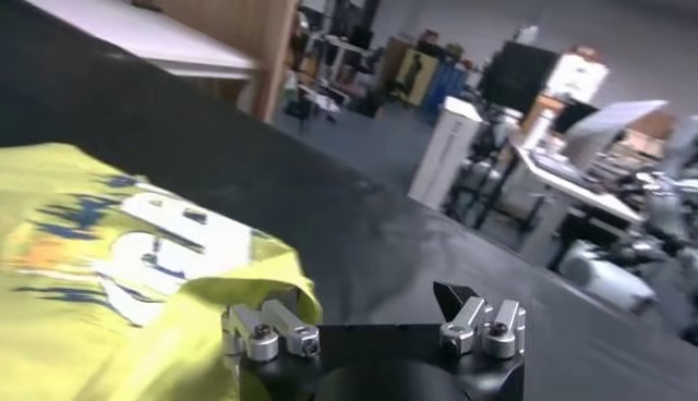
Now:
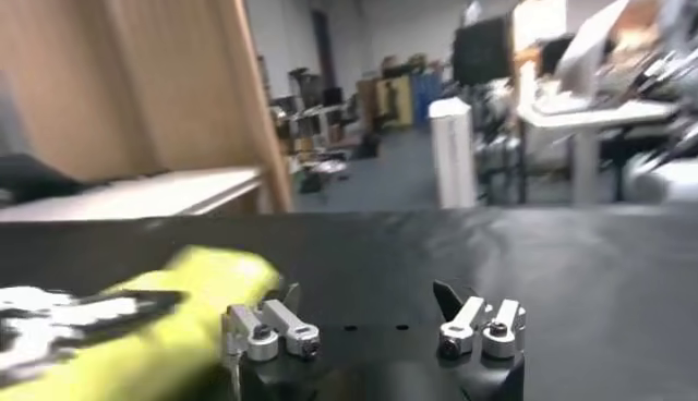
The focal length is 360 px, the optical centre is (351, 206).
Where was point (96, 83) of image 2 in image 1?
out of view
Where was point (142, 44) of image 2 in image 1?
out of view
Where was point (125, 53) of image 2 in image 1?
out of view
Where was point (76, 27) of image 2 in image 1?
out of view
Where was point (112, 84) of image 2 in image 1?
out of view
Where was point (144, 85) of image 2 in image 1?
out of view
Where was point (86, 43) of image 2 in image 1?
out of view
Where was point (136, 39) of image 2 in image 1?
out of view
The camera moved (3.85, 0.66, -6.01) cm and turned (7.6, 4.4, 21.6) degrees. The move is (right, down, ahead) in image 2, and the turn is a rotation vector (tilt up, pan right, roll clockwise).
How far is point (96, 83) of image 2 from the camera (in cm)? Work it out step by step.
Match in image 1: out of view, so can't triangulate
Estimated depth: about 150.0 cm
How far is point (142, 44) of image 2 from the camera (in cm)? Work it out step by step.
Match in image 1: out of view, so can't triangulate
Estimated depth: about 141.3 cm
